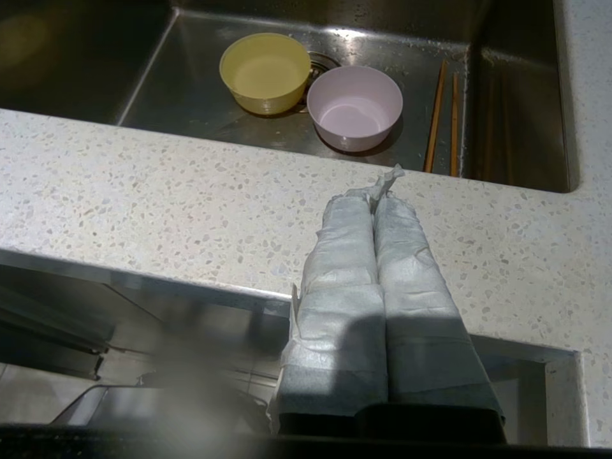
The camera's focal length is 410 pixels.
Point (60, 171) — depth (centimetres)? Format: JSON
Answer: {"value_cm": 28.1}
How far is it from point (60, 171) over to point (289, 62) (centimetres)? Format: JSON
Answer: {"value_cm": 37.6}
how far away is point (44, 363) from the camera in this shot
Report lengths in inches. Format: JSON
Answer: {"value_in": 33.5}
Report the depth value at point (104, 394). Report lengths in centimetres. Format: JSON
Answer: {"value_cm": 77.6}
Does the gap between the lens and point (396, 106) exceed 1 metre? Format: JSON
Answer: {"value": false}
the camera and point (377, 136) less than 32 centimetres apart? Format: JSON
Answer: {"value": false}
